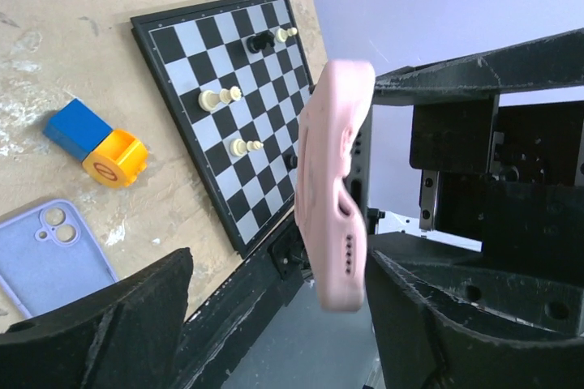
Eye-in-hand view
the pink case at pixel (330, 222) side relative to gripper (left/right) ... right
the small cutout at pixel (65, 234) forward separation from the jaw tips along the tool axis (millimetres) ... 105
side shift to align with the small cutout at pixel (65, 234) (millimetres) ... left: 203
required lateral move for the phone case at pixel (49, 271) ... left
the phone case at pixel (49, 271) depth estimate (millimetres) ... 303
